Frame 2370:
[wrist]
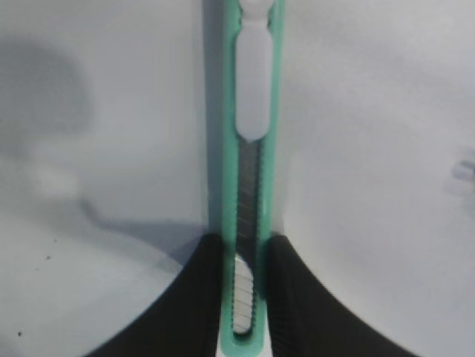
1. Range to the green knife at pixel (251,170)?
about 109 mm
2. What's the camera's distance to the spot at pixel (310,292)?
about 84 mm
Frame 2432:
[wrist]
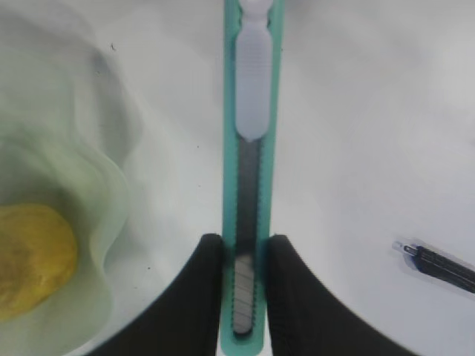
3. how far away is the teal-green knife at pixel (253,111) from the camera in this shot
about 95 mm
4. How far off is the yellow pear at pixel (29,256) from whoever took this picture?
about 204 mm
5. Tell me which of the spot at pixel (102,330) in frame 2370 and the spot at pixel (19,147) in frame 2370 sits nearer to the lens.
the spot at pixel (19,147) in frame 2370
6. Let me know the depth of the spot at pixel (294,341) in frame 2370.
about 71 mm
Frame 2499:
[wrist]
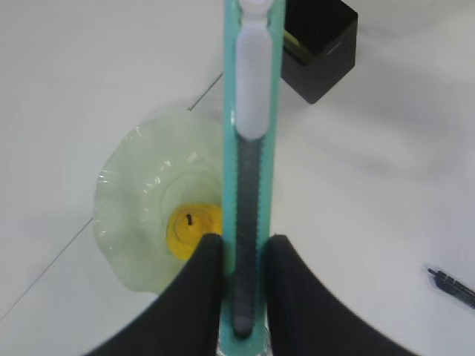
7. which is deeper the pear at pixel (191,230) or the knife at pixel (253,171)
the pear
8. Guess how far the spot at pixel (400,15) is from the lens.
about 459 mm
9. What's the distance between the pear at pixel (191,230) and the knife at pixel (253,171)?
about 293 mm
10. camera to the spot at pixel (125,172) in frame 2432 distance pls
about 254 mm
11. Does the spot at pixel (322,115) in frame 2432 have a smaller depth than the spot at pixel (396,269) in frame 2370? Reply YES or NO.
NO
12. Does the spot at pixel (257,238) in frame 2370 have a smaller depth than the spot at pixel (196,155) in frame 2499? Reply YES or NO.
YES
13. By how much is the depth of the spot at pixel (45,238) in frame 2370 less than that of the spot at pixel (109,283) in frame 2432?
145 mm
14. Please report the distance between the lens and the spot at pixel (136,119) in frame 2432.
about 250 mm
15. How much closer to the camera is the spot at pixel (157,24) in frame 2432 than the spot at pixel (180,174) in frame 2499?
243 mm
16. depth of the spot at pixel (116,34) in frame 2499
about 572 mm
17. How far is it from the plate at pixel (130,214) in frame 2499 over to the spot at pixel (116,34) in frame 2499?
about 290 mm
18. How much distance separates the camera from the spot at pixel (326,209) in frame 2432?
about 251 mm
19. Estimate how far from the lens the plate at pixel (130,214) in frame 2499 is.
about 472 mm
